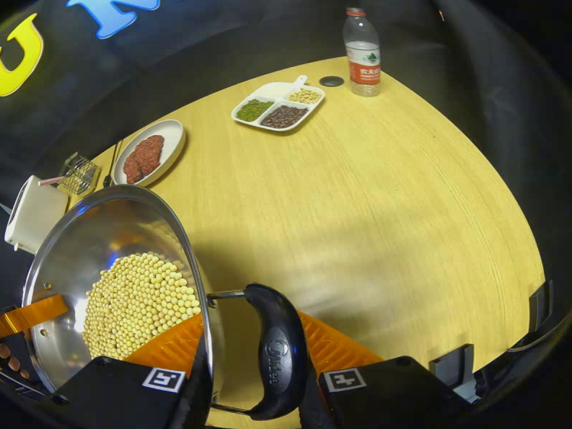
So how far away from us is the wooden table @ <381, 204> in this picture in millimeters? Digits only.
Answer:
279
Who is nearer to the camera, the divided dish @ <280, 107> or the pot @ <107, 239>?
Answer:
pot
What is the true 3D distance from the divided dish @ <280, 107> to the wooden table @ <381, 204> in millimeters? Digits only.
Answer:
292
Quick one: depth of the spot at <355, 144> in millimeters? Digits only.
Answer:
336
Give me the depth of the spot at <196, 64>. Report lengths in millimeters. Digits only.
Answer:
446
